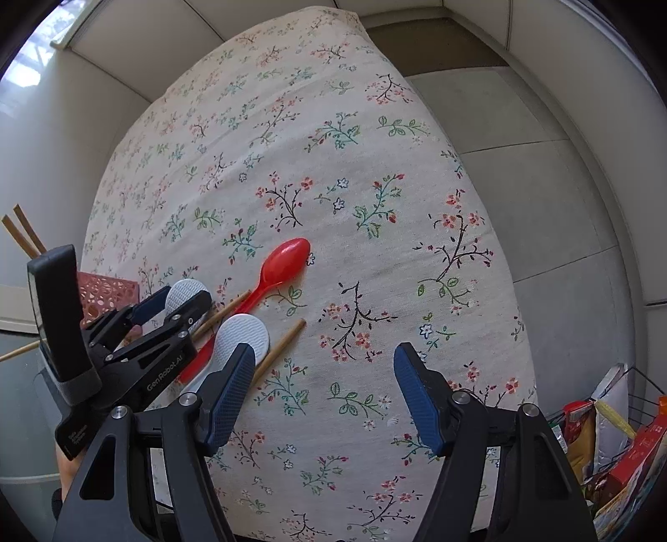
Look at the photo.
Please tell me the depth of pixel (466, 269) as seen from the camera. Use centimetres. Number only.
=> 15.3
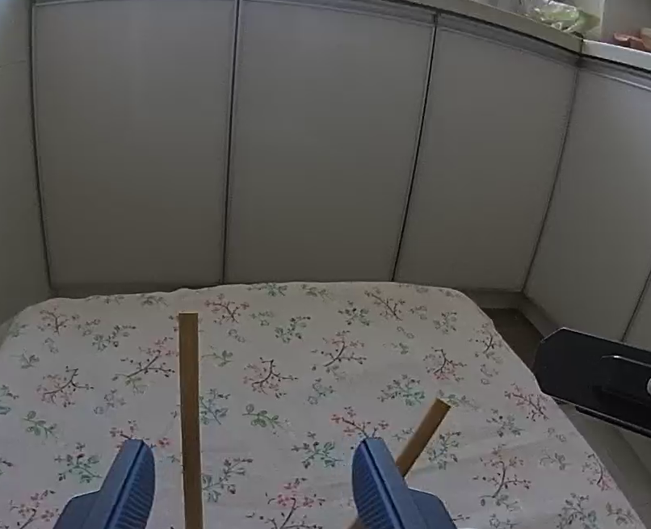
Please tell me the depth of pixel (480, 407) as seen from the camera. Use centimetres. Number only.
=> 49.4
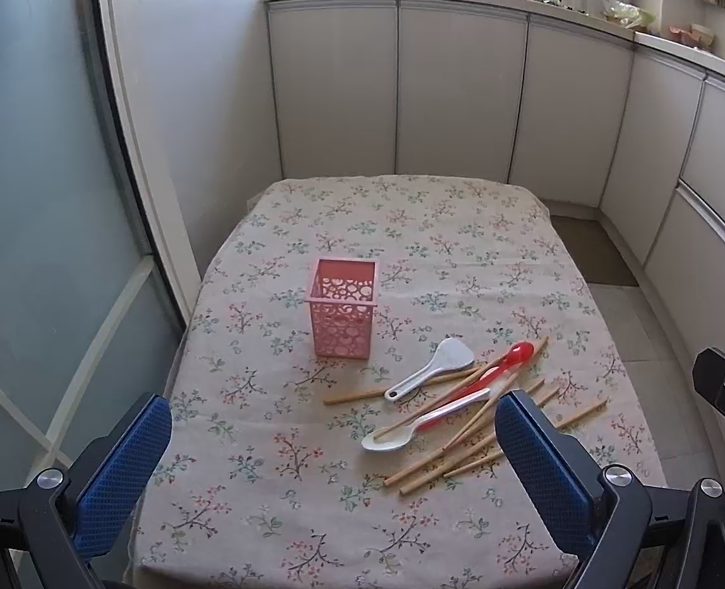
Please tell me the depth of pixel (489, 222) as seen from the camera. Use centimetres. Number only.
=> 72.7
